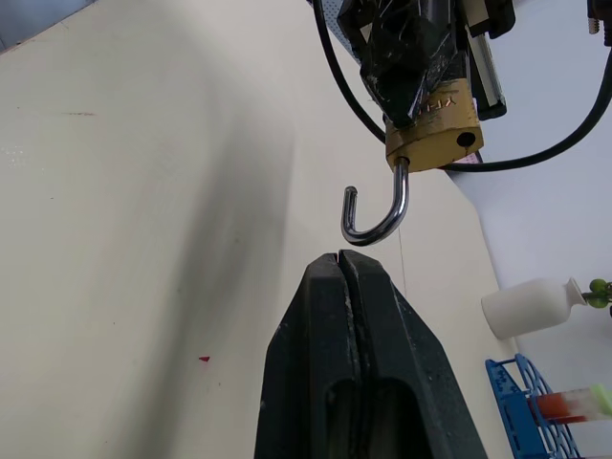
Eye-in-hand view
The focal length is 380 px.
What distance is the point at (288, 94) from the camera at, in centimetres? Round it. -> 41cm
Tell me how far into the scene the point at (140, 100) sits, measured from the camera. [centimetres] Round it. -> 25cm
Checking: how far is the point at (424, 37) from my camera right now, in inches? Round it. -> 4in
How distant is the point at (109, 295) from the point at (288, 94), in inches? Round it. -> 12in
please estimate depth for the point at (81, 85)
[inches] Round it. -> 9in
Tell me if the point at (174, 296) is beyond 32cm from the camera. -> no
